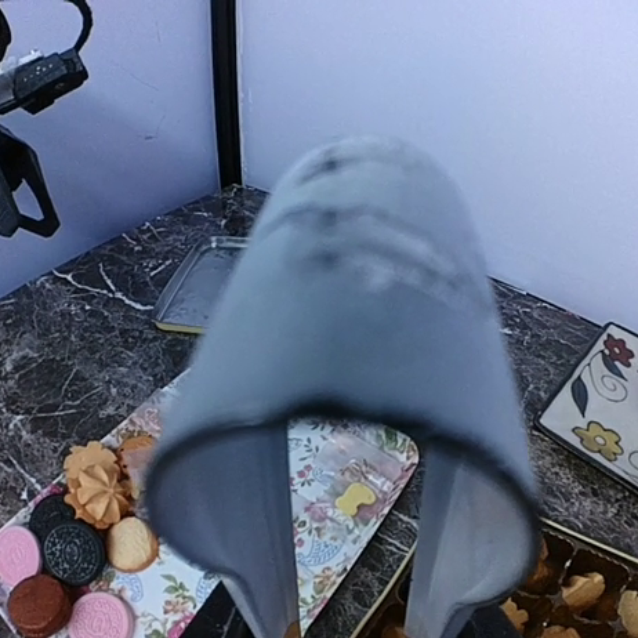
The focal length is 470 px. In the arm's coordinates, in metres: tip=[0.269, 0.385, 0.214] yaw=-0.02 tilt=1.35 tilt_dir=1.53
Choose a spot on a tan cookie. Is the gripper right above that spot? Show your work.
Tan cookie: pixel (584, 590)
Where the gripper would land: below the picture
Gap right in the picture ≈ 0.152 m
Gap up in the picture ≈ 0.045 m
Picture right, in the arm's axes = (cos(yaw), sin(yaw)) = (cos(-0.02), sin(-0.02)) = (1.000, -0.020)
Picture up, in the arm's axes = (-sin(yaw), cos(yaw)) = (0.020, 1.000)
Move = gap right × picture right + gap up × picture up = 0.152 × (1.000, -0.020) + 0.045 × (0.020, 1.000) = (0.153, 0.042) m
Goal = tip + move = (0.269, 0.385) + (0.153, 0.042) = (0.422, 0.427) m
Distance to move = √(0.153² + 0.042²) = 0.159 m
Lined up (within 0.02 m)? 0.159 ≥ 0.02, so no
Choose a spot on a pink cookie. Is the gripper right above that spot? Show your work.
Pink cookie: pixel (102, 620)
Where the gripper would land: below the picture
Gap right in the picture ≈ -0.143 m
Gap up in the picture ≈ 0.028 m
Picture right, in the arm's axes = (cos(yaw), sin(yaw)) = (cos(-0.02), sin(-0.02)) = (1.000, -0.020)
Picture up, in the arm's axes = (-sin(yaw), cos(yaw)) = (0.020, 1.000)
Move = gap right × picture right + gap up × picture up = -0.143 × (1.000, -0.020) + 0.028 × (0.020, 1.000) = (-0.142, 0.031) m
Goal = tip + move = (0.269, 0.385) + (-0.142, 0.031) = (0.127, 0.416) m
Distance to move = √((-0.142)² + 0.031²) = 0.145 m
Lined up (within 0.02 m)? 0.145 ≥ 0.02, so no
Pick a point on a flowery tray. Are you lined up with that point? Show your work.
Flowery tray: pixel (336, 455)
Where the gripper would land: below the picture
Gap right in the picture ≈ 0.002 m
Gap up in the picture ≈ 0.178 m
Picture right, in the arm's axes = (cos(yaw), sin(yaw)) = (cos(-0.02), sin(-0.02)) = (1.000, -0.020)
Picture up, in the arm's axes = (-sin(yaw), cos(yaw)) = (0.020, 1.000)
Move = gap right × picture right + gap up × picture up = 0.002 × (1.000, -0.020) + 0.178 × (0.020, 1.000) = (0.006, 0.178) m
Goal = tip + move = (0.269, 0.385) + (0.006, 0.178) = (0.275, 0.563) m
Distance to move = √(0.006² + 0.178²) = 0.178 m
Lined up (within 0.02 m)? 0.178 ≥ 0.02, so no
